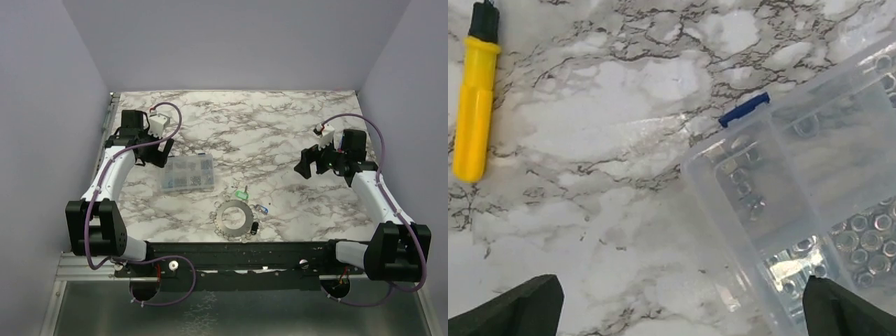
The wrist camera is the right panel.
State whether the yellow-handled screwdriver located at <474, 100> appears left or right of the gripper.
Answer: left
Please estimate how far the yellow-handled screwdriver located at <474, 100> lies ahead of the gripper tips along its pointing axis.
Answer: 13.2 cm
